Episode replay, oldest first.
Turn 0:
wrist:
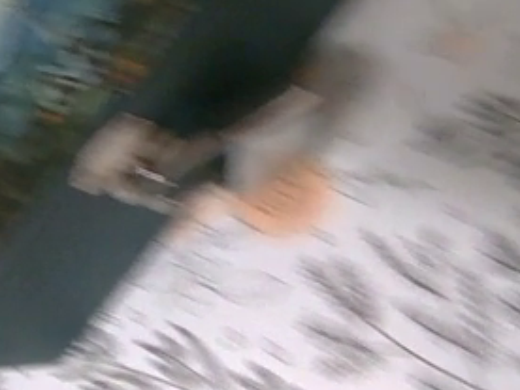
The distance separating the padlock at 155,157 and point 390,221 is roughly 2.8in.
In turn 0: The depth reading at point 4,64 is 7.0in.
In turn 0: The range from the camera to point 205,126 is 8.0in.
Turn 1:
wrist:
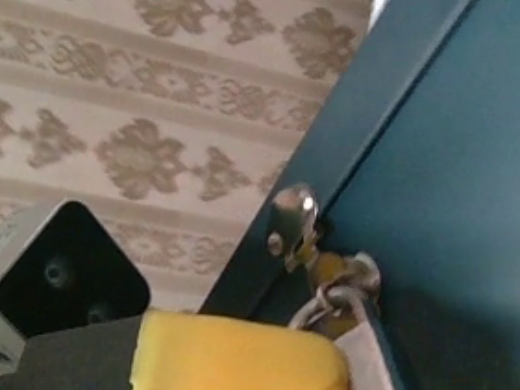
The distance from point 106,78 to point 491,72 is 21.4in.
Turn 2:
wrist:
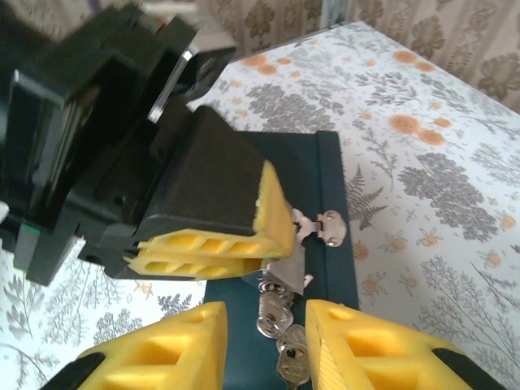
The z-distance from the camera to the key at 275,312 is 5.4in.
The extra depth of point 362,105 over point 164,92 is 14.4in.
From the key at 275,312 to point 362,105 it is 16.3in.
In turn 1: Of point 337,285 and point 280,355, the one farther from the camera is point 337,285.
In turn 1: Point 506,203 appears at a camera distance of 4.9in.
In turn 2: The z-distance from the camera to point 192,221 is 3.8in.
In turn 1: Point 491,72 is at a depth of 4.8in.
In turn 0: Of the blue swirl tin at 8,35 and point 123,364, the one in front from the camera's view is the blue swirl tin at 8,35.
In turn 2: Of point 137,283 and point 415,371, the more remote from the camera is point 137,283.
